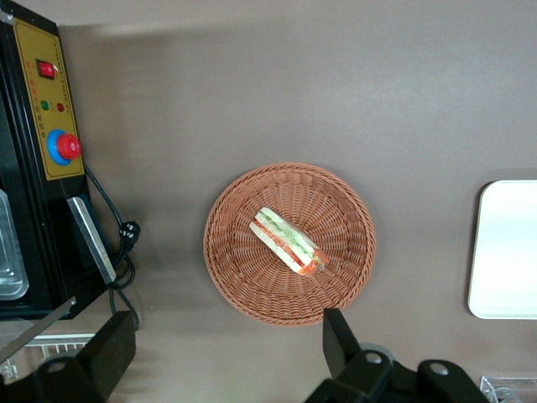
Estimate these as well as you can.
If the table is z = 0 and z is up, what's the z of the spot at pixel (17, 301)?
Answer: Its height is 11.2 centimetres.
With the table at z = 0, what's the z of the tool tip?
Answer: I'd estimate 43.6 centimetres.
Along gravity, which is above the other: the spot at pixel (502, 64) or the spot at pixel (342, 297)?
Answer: The spot at pixel (342, 297) is higher.
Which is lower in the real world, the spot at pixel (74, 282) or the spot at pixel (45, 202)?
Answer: It's the spot at pixel (74, 282).
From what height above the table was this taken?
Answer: The camera is at 58.5 centimetres.
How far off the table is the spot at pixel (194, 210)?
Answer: Its height is 0.0 centimetres.
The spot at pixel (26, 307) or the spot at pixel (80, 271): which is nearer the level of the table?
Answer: The spot at pixel (80, 271) is lower.
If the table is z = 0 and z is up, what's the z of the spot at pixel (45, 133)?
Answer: It's 9.8 centimetres up.
